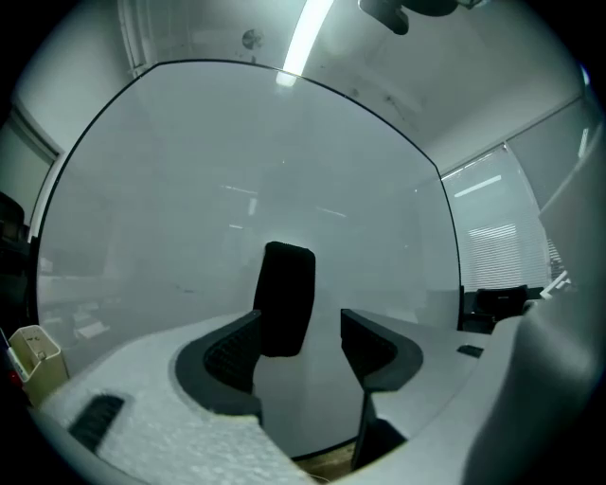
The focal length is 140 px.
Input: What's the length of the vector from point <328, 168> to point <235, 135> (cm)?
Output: 14.8 centimetres
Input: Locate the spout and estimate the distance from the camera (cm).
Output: not found
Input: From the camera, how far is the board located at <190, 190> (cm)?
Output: 13.4 centimetres
